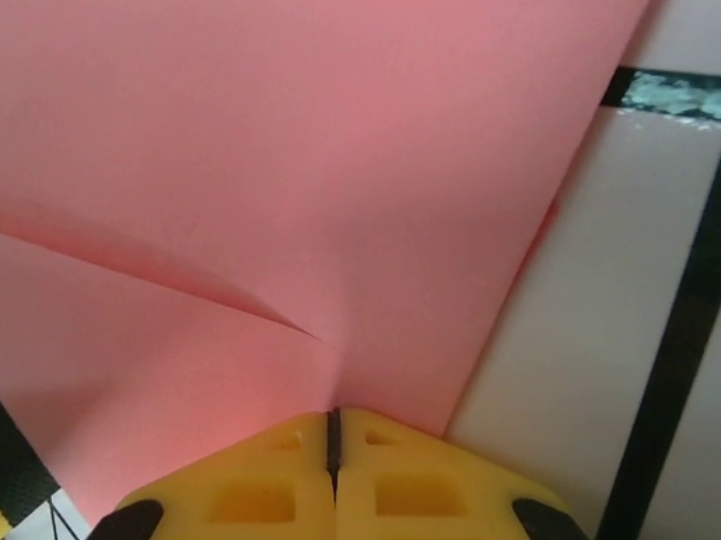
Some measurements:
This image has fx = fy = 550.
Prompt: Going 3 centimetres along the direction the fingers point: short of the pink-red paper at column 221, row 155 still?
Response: Nope

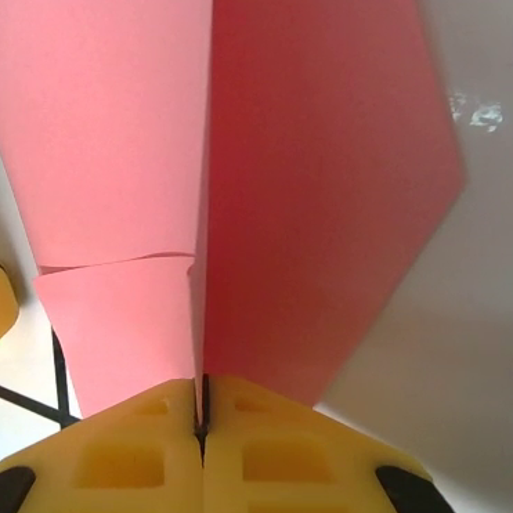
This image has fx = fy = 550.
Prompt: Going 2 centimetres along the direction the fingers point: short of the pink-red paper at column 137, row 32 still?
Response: Yep

